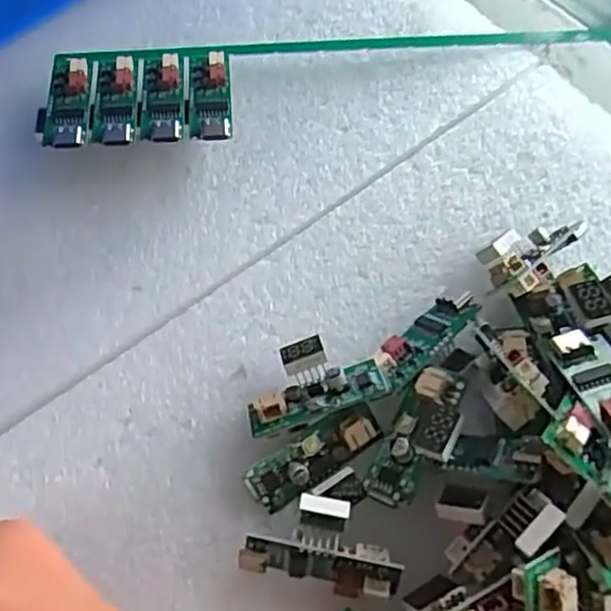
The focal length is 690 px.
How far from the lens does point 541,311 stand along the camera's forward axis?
0.672 ft

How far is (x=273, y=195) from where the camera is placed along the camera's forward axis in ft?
0.734

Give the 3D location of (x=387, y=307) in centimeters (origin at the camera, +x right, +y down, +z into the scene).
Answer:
(2.4, 0.0, 21.1)

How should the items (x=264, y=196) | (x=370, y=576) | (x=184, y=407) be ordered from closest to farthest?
(x=370, y=576) < (x=184, y=407) < (x=264, y=196)

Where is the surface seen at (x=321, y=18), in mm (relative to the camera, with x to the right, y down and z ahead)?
(6, -107, 253)

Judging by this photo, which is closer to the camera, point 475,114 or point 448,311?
point 448,311

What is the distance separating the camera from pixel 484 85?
0.240 metres

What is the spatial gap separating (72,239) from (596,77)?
8.55 inches

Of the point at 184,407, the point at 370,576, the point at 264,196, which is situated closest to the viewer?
the point at 370,576

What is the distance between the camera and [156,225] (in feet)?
0.719

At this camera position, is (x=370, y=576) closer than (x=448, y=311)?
Yes

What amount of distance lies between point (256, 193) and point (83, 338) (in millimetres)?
71

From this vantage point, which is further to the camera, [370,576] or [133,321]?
[133,321]

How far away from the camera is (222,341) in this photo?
0.205m

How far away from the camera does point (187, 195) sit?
22.3 cm

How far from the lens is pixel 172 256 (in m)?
0.215

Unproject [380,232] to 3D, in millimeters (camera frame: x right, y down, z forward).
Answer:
(23, -23, 219)

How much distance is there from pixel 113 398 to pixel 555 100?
17.5 centimetres

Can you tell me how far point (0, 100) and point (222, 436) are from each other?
14.9cm

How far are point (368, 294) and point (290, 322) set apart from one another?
25 mm

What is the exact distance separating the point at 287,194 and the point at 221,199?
0.86 inches

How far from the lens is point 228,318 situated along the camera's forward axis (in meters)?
0.208

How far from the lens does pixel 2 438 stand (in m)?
0.192
